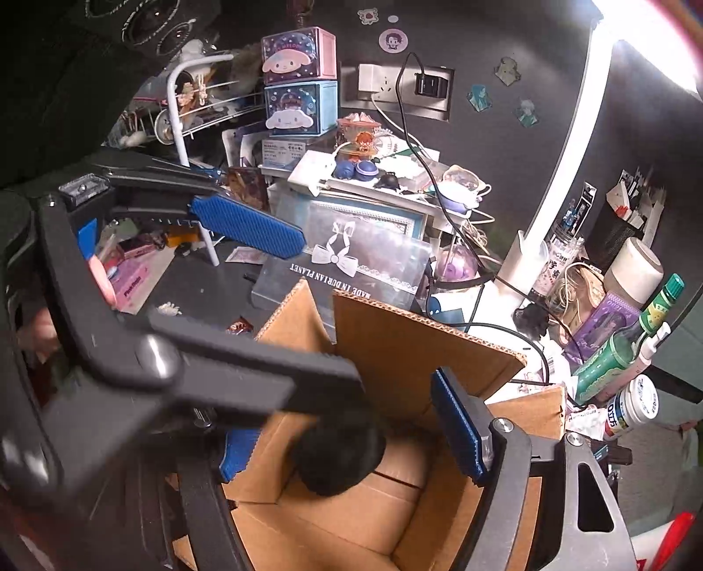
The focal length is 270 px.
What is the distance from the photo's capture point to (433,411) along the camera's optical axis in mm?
228

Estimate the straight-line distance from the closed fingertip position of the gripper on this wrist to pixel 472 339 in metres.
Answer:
0.07

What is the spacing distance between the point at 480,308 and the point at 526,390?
12.8 centimetres

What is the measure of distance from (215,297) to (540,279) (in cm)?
54.9

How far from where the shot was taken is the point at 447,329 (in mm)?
153

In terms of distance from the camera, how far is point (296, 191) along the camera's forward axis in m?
0.36

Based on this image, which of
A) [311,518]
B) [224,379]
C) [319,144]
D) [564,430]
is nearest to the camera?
[224,379]

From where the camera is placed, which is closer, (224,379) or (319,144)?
(224,379)

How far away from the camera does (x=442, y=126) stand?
37.4 centimetres

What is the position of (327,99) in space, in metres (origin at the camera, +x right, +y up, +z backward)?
(-0.036, 0.301, -0.325)

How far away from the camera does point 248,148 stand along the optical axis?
1.316ft

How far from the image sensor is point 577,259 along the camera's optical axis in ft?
1.09

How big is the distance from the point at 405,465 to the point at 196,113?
1.821 feet

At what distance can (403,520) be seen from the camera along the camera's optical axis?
0.659 ft

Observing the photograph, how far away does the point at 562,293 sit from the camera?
13.51 inches

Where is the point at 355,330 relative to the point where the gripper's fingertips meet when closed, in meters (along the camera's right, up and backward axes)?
(0.002, 0.014, -0.064)

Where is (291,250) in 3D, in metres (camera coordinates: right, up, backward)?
(-0.030, 0.025, -0.134)

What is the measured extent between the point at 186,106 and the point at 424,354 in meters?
0.45

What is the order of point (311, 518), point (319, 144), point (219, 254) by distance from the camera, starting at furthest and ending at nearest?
point (219, 254), point (319, 144), point (311, 518)

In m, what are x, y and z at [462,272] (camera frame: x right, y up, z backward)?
(0.166, 0.040, -0.376)

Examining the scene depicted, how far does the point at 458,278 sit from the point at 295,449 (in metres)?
0.31

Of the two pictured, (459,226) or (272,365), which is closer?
(272,365)

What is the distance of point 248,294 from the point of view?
0.41 metres

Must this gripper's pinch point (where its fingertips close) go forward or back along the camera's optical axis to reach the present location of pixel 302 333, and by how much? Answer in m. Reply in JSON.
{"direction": "forward", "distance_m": 0.056}

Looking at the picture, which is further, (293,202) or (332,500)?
(293,202)

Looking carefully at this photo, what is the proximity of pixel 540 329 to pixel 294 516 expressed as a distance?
38.6 cm

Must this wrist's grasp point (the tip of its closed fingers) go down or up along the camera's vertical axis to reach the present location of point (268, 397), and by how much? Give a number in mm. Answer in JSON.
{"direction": "up", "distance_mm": 17}
